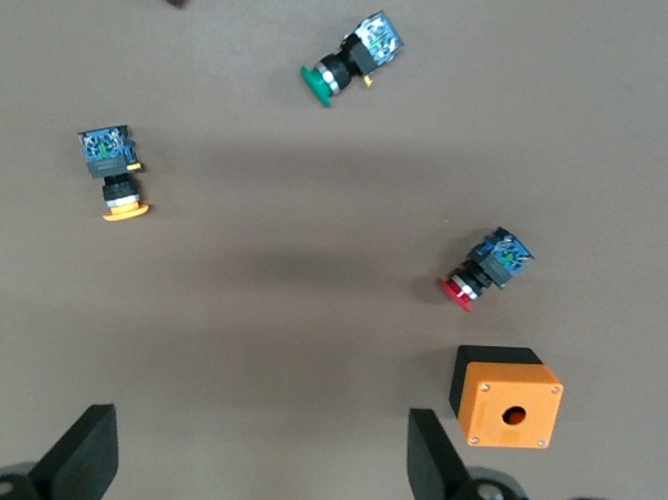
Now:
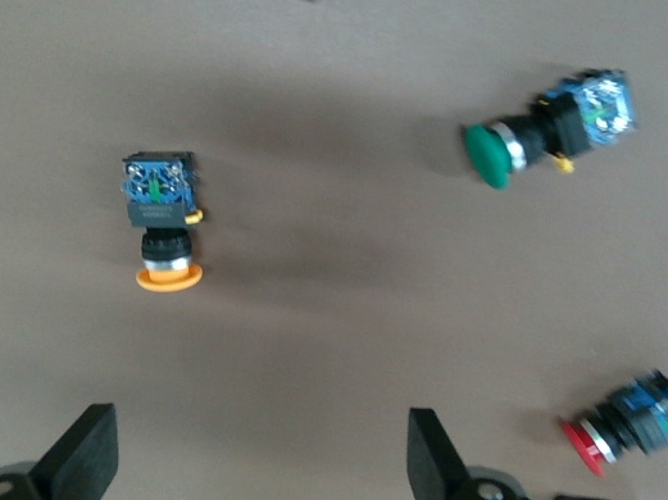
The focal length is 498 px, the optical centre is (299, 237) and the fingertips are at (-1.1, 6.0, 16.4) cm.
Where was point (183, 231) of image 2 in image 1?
[128, 177]
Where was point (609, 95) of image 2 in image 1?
[378, 27]
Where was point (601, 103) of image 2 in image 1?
[374, 34]
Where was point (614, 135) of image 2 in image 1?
[390, 53]
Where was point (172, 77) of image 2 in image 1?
[103, 77]
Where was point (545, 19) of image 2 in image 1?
out of view
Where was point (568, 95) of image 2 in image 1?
[354, 34]
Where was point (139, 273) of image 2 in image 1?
[104, 212]
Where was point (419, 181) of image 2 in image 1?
[280, 113]
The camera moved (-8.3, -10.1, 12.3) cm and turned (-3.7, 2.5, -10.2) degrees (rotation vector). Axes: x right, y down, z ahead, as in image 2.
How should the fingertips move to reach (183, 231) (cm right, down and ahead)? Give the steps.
Match in image 1: (128, 177)
Lens distortion: small
Corrected for the turn = (128, 177) rotated by (3.7, -2.5, 10.2) degrees = (118, 111)
Disparity in y = 111 − 231 = -120 px
Pixels from centre = 111 − 237 = -126 px
Depth = (focal length × move down − pixels from centre × move ahead) / disparity = (498 × (-10.1) − (-126) × 12.3) / (-120) = (-5029.8 − (-1549.8)) / (-120) = -3480 / (-120) = 29.0 cm
Right of the camera = (x − centre x) × depth / focal length = (183 − 299) × 29.0 / 498 = -6.8 cm
Down from the camera = (y − centre y) × depth / focal length = (231 − 237) × 29.0 / 498 = -0.3 cm
Offset = (right, down, depth) − fingertips = (-6.8, -0.3, 29.0) − (-1.1, 6.0, 16.4) = (-5.7, -6.3, 12.6) cm
Between the fingers? no
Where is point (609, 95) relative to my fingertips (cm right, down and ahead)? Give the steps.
Match in image 1: (378, 27)
Lens distortion: small
Corrected for the turn = (378, 27) rotated by (3.7, -2.5, 10.2) degrees = (397, 6)
Disparity in x = 397 − 609 = -212 px
Pixels from centre = 397 − 299 = 98 px
Depth = (focal length × move right − pixels from centre × move ahead) / disparity = (498 × (-8.3) − 98 × 12.3) / (-212) = (-4133.4 − 1205.4) / (-212) = -5338.8 / (-212) = 25.2 cm
Right of the camera ≈ 15.9 cm
Down from the camera ≈ -7.3 cm
Offset = (right, down, depth) − fingertips = (15.9, -7.3, 25.2) − (-1.1, 6.0, 16.4) = (17.0, -13.3, 8.8) cm
Between the fingers? no
